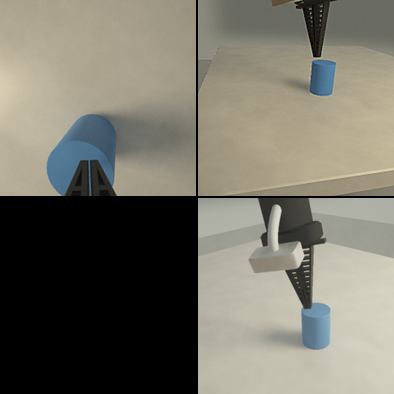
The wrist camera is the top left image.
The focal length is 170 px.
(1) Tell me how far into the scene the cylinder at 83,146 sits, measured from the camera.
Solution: 4.9 in.
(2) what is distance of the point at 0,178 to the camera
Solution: 8.9 in.
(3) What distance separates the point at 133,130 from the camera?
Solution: 7.4 in.
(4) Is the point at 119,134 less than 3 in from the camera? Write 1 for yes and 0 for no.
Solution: 0
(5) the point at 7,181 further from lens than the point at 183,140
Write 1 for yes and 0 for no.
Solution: 1
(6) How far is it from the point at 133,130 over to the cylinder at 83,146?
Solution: 3.2 in.
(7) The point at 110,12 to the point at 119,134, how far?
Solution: 5.0 in.
